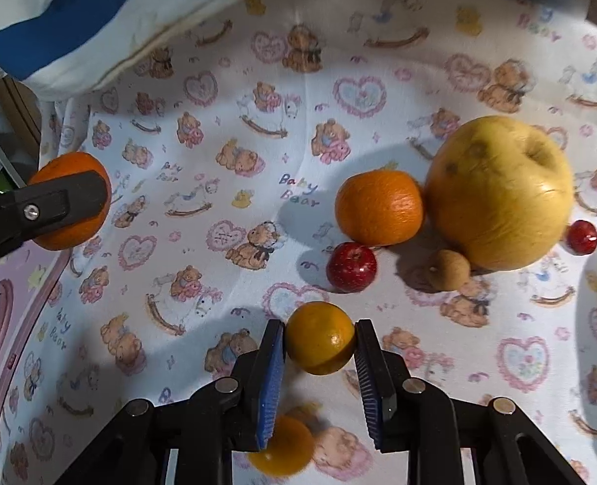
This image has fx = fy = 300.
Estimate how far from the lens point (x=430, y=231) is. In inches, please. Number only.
6.9
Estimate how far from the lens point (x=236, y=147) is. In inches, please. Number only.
9.6
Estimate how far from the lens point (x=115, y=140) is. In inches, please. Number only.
11.1
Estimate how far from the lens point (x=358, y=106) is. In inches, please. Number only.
7.5
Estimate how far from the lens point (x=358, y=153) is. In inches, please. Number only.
8.3
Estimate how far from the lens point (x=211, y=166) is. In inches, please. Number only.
9.8
